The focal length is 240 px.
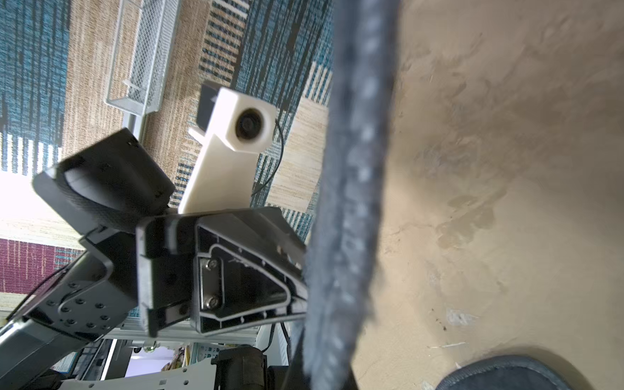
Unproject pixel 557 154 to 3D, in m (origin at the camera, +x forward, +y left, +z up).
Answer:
(0.166, -0.177, 0.027)

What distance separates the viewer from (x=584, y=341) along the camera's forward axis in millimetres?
133

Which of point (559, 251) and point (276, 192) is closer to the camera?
point (559, 251)

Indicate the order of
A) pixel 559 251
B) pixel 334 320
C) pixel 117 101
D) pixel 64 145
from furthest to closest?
pixel 64 145
pixel 117 101
pixel 559 251
pixel 334 320

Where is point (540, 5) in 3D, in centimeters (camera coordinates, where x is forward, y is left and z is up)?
(20.1, -19.9, 15.3)

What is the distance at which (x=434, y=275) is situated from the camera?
233 millimetres

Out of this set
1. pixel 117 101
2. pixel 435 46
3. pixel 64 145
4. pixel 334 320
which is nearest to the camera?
pixel 334 320

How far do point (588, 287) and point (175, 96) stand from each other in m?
0.60

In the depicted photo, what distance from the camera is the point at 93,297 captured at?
8.30 inches

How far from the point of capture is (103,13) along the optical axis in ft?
1.35

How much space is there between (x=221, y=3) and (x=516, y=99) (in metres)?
0.49

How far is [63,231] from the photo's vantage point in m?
0.52

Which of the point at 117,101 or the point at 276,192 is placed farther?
the point at 276,192

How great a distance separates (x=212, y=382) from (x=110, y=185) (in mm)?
288

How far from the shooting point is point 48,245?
52.4 cm

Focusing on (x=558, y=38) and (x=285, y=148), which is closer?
(x=558, y=38)

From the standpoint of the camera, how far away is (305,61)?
507mm

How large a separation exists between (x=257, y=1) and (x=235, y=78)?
134 millimetres

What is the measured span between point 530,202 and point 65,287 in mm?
383

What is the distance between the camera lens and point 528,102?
0.630 ft

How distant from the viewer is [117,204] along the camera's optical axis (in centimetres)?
19.1

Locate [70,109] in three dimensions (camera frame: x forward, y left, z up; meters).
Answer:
(0.448, 0.440, 0.146)

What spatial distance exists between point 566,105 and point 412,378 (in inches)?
9.83
